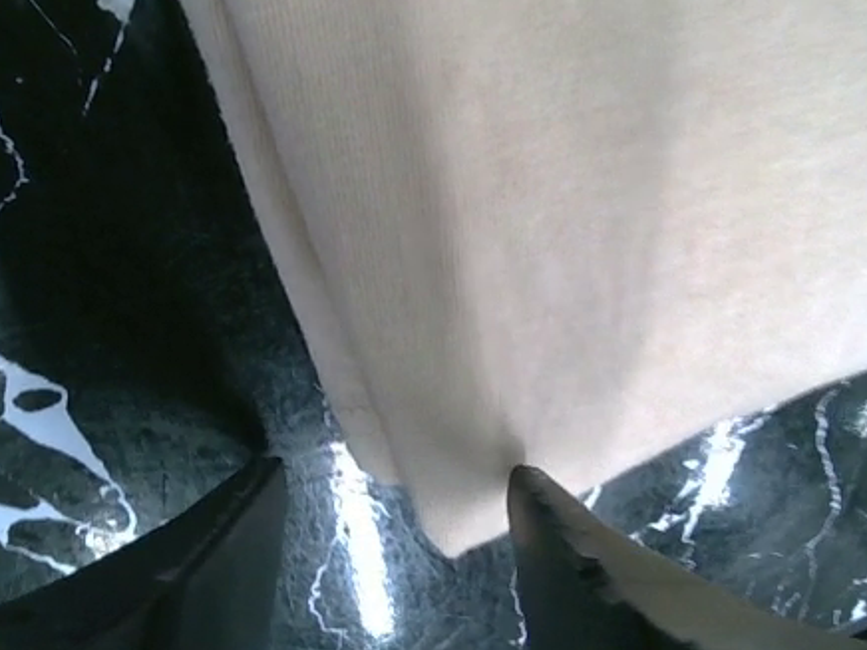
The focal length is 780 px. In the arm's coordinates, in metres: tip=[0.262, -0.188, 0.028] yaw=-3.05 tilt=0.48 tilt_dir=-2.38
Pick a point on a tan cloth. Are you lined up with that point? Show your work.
Tan cloth: pixel (794, 128)
Spot straight below the gripper: (396, 483)
Gap right in the picture ≈ 0.061 m
Gap up in the picture ≈ 0.066 m
Picture right, in the arm's axes = (cos(yaw), sin(yaw)) = (cos(-3.05), sin(-3.05)) = (-0.996, -0.091)
Picture up, in the arm's axes = (-sin(yaw), cos(yaw)) = (0.091, -0.996)
Move = gap right * picture right + gap up * picture up = 0.061 * (-0.996, -0.091) + 0.066 * (0.091, -0.996) = (-0.055, -0.071) m
Target = tip + move = (0.262, -0.188) + (-0.055, -0.071) = (0.207, -0.259) m
Length of the move = sqrt((-0.055)^2 + (-0.071)^2) = 0.090 m
Lined up (within 0.02 m)? 0.090 >= 0.02, so no
